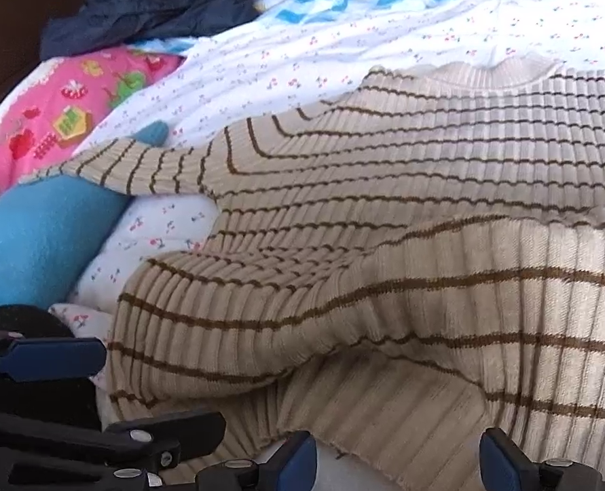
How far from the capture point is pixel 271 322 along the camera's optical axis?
0.771 feet

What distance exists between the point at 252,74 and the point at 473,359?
25.24 inches

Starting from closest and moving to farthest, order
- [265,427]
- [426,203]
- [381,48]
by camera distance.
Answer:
1. [265,427]
2. [426,203]
3. [381,48]

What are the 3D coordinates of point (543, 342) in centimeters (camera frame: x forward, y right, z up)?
(18.2, 9.5, -3.7)

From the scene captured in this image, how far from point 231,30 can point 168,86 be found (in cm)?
21.8

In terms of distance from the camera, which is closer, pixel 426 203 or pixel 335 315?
pixel 335 315

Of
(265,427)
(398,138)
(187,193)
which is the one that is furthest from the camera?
(187,193)

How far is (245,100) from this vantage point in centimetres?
63.8

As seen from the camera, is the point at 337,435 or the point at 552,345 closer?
the point at 552,345

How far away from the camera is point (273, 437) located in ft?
0.782

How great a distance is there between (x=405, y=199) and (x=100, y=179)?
1.071 feet

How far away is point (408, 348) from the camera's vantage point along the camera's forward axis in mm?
220

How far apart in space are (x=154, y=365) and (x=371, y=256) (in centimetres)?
13.4

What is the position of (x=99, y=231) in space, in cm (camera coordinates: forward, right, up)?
(48.5, -20.6, 1.9)

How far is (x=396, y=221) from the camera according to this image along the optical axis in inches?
13.20

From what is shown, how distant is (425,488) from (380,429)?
1.32 inches

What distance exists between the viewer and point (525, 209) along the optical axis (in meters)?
0.298

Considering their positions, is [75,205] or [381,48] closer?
[75,205]

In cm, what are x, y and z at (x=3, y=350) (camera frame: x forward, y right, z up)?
(18.5, -12.9, -3.8)

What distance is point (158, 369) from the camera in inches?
10.39

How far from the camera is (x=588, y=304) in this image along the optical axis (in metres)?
0.175

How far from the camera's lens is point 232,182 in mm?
451

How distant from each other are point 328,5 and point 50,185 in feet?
2.325
